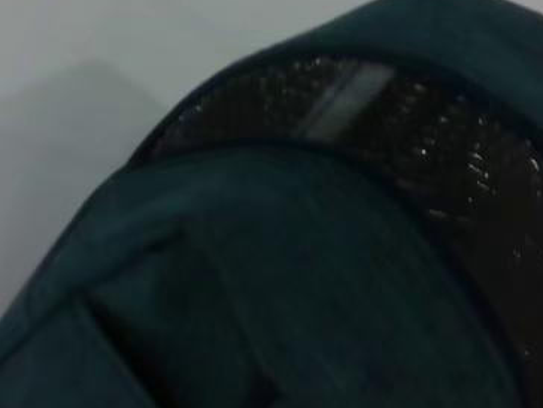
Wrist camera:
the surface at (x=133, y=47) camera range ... 37 cm
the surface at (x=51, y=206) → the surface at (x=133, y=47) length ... 8 cm
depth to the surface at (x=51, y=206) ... 33 cm
